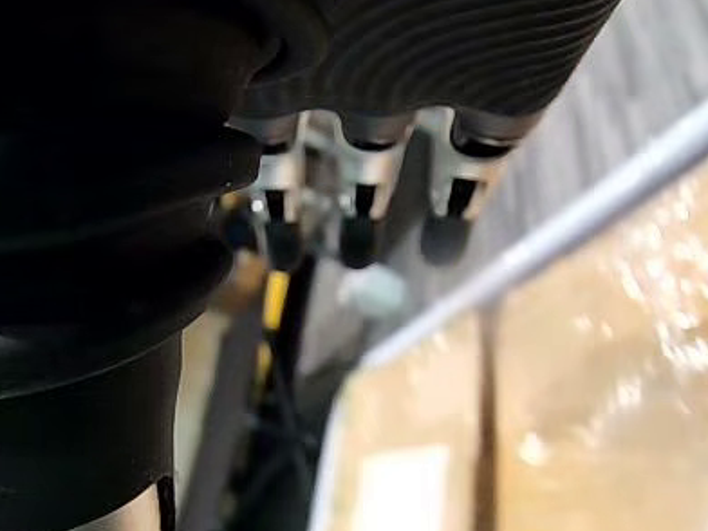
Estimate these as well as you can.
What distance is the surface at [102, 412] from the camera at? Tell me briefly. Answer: 55 mm, roughly.
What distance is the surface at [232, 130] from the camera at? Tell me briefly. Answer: 62 mm, roughly.
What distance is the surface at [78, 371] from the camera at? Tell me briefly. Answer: 48 mm, roughly.
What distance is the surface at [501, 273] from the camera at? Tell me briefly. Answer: 259 mm, roughly.
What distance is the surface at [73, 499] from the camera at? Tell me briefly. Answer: 56 mm, roughly.
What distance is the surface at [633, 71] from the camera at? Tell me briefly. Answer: 1039 mm, roughly.
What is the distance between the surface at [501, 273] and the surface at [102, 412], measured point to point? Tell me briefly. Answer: Close to 224 mm.
